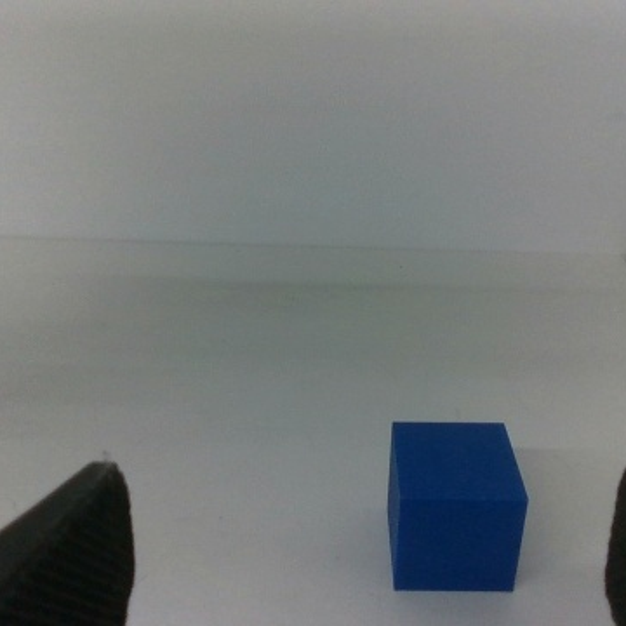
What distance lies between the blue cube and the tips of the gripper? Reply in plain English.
The gap from the gripper tips to the blue cube is around 7.7 inches.
